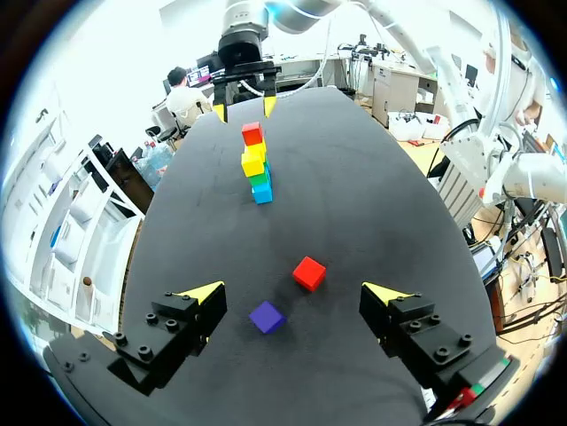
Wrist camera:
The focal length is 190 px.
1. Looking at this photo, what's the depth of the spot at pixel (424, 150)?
156.2 centimeters
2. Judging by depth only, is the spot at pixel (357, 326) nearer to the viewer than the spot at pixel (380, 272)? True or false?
True
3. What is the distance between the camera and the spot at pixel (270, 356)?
19.0 centimeters
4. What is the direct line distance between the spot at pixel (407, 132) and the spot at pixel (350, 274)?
205.8 centimeters
